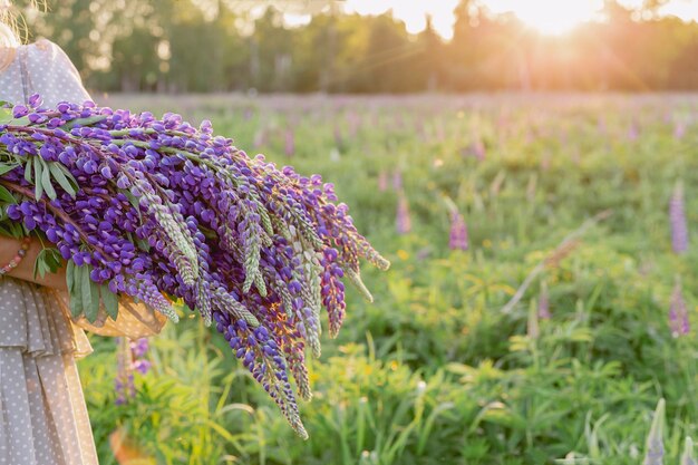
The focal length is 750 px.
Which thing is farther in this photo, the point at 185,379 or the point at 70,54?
the point at 70,54

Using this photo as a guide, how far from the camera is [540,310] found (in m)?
4.19

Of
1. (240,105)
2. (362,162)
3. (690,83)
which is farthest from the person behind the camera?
(690,83)

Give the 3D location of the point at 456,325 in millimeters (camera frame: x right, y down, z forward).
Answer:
(676, 582, 4746)

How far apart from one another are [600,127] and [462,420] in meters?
8.19

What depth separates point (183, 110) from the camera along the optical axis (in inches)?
527

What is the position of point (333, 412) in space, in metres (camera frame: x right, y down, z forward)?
(-0.07, 0.82, 3.44)

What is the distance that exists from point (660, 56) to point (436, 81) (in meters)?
11.7

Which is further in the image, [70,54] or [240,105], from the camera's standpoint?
[70,54]

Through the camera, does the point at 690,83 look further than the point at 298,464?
Yes

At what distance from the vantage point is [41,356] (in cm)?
191

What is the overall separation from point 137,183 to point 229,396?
2964mm

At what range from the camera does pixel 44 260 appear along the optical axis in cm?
166

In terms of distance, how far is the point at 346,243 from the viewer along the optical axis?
68.6 inches

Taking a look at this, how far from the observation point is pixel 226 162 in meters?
1.59

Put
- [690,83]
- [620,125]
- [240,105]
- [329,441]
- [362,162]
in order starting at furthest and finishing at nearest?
1. [690,83]
2. [240,105]
3. [620,125]
4. [362,162]
5. [329,441]

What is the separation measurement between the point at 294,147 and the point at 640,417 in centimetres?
765

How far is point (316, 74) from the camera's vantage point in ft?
152

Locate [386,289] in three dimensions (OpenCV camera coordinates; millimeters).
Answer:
(263, 401, 5324)

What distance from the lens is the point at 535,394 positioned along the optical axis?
11.9 feet

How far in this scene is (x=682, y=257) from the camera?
6.20 metres

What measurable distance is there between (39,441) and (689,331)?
342 cm

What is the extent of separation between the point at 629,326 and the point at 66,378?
3529mm
